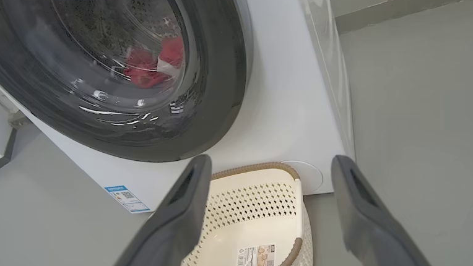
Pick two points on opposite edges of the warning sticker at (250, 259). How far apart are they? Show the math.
Physical span: about 7.5 cm
Opposite edges: (236, 262), (274, 256)
Span in pixels = sqrt((274 - 236)^2 + (262 - 256)^2) = 38 px
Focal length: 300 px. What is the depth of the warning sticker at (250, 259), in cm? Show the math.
Distance from the camera = focal length * physical span / span in pixels = 300 * 7.5 / 38 = 59.2 cm
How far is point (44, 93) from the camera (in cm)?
50.3
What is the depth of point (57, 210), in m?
0.972
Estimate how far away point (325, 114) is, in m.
0.467
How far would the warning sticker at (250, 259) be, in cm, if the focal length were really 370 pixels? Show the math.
Distance from the camera = focal length * physical span / span in pixels = 370 * 7.5 / 38 = 73.0 cm
